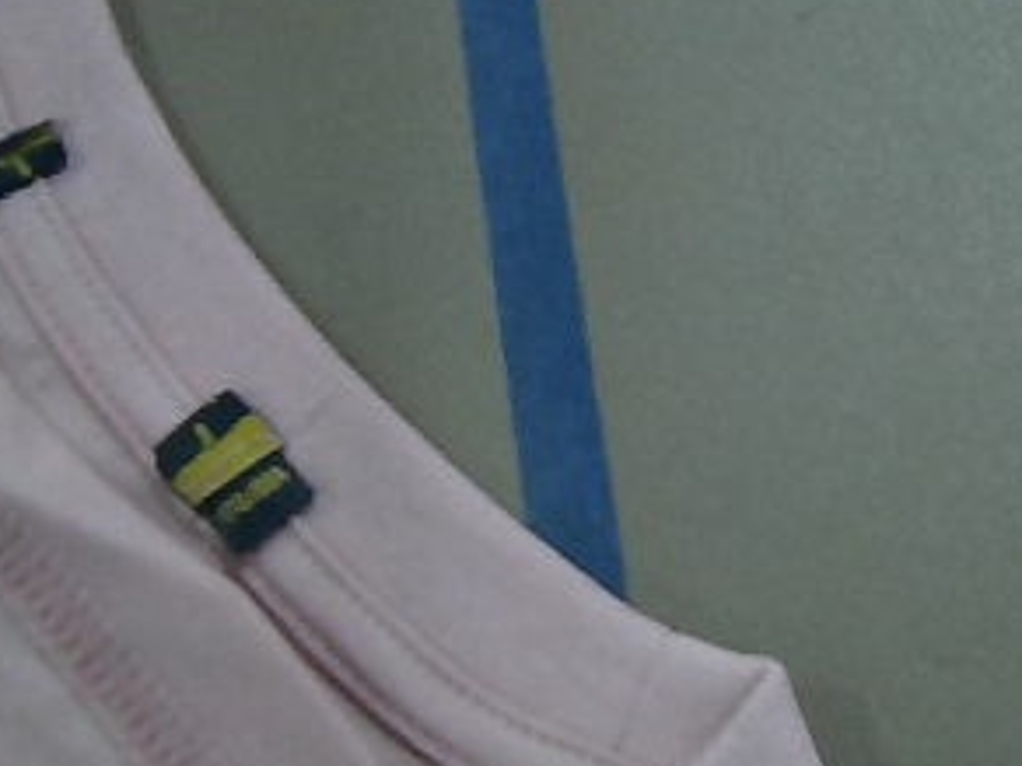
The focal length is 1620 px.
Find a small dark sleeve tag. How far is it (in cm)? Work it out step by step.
Position in the image: (222, 459)
Edge pixels: (194, 508), (275, 437)
Span in the image = √((275 - 194)² + (508 - 437)²) = 108 px
True span ≈ 1.2 cm
Distance from the camera = focal length · true span / span in the image = 1620 · 1.2 / 108 = 18.0 cm
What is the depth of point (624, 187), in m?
0.194
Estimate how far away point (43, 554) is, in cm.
17.9
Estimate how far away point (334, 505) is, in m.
0.181
